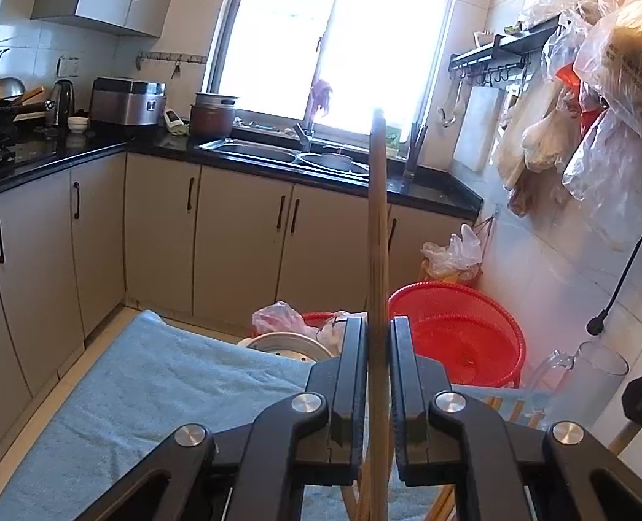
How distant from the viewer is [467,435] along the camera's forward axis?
6.8 centimetres

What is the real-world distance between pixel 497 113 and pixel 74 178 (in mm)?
1546

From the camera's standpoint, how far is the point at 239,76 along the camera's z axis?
71.60 inches

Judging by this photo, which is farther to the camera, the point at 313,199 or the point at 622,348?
the point at 313,199

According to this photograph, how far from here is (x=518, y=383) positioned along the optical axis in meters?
0.680

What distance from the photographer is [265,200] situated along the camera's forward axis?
1392 mm

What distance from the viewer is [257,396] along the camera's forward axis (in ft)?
1.464

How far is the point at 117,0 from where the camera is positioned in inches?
45.66

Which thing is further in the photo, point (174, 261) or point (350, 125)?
point (350, 125)

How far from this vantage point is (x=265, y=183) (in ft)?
4.485

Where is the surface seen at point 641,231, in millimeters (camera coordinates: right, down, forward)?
(553, -40, 484)

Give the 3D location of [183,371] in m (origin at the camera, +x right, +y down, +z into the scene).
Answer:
(-0.179, 0.143, 0.452)

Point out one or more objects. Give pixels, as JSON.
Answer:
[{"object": "pale wooden stick", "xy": [376, 253]}]

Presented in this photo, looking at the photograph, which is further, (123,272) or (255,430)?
(123,272)

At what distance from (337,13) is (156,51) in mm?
992

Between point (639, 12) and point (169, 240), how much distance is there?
1.630 m

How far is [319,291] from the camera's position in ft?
4.997

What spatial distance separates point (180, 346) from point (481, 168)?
1285 mm
